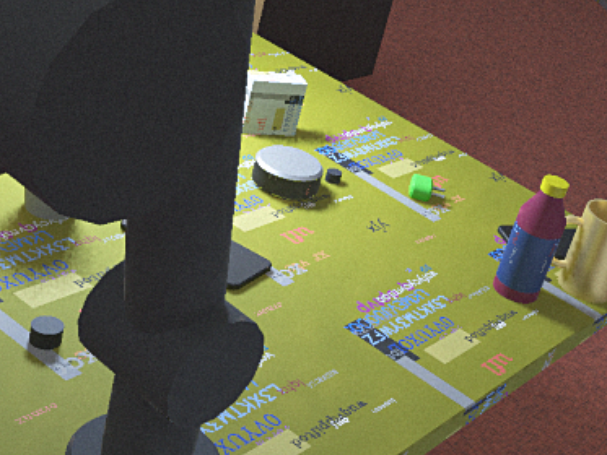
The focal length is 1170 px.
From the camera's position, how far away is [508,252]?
1.348 meters

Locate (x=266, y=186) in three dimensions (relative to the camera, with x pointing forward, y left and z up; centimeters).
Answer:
(144.0, 4.4, 5.0)

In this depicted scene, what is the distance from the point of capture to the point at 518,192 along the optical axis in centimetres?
162.4

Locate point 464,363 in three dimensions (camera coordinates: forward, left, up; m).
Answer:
(1.224, -0.170, -0.144)

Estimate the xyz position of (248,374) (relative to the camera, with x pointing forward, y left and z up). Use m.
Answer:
(0.896, 0.041, -0.112)

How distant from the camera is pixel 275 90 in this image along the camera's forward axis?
1.558 metres

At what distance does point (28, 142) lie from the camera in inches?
15.17

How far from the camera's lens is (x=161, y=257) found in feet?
2.631

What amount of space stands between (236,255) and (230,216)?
0.481m

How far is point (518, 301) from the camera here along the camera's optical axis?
1358 mm

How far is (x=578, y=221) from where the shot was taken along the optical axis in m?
1.378

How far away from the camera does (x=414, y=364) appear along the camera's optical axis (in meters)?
1.201

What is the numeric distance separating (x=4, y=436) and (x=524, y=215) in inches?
24.57

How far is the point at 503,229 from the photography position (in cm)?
149.5
